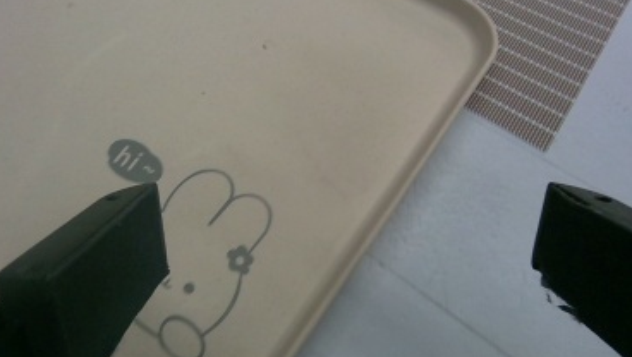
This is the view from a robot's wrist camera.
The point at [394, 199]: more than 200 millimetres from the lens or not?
No.
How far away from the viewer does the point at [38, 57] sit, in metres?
I'd say 0.206 metres.
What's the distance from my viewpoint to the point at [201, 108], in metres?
0.192 metres or so.
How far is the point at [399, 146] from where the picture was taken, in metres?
0.184 metres.
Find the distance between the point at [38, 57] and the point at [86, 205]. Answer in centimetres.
Approximately 10.2 centimetres.
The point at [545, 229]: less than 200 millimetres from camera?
Yes.
